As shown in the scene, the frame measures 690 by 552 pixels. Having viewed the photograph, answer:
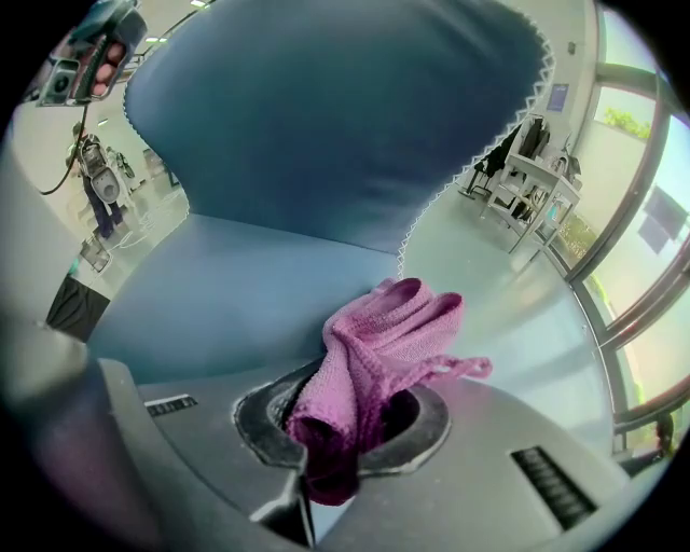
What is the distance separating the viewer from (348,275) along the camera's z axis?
173mm

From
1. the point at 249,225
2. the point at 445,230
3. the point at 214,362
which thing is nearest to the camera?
the point at 214,362

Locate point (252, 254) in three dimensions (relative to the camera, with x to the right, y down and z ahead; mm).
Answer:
(-113, -22, 180)

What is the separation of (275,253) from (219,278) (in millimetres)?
71

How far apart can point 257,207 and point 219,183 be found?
0.223ft

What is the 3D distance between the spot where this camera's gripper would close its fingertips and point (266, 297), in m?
0.089

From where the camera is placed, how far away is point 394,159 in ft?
0.399

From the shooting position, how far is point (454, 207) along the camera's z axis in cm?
164.1

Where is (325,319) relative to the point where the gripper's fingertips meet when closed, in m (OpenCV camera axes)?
(-0.012, -0.011, 0.036)

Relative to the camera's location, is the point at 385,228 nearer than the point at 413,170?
No

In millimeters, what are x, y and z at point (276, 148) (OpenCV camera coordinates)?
(-70, -126, 133)

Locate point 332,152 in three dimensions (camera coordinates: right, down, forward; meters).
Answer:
(-0.013, -0.110, 0.129)

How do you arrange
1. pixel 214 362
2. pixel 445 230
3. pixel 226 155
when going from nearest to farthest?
pixel 214 362, pixel 226 155, pixel 445 230

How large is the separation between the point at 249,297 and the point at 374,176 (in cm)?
16.8

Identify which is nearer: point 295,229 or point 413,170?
point 413,170

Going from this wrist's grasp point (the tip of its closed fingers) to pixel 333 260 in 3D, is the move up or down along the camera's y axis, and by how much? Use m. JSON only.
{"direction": "up", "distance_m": 0.067}

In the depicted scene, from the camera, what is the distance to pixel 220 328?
0.125 metres

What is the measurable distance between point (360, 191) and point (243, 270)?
0.502 ft

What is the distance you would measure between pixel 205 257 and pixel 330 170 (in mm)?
187

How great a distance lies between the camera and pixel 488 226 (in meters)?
1.389

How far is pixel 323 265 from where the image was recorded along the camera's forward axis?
0.584ft

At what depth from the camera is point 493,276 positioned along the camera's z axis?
881 millimetres

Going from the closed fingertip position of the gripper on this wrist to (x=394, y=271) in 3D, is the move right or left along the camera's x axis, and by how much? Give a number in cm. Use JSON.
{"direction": "right", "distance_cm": 6.2}

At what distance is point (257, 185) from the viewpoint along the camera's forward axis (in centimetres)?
16.6

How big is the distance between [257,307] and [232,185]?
0.161 metres

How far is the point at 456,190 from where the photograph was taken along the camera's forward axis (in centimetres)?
217.7

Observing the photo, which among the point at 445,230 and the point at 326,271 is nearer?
the point at 326,271
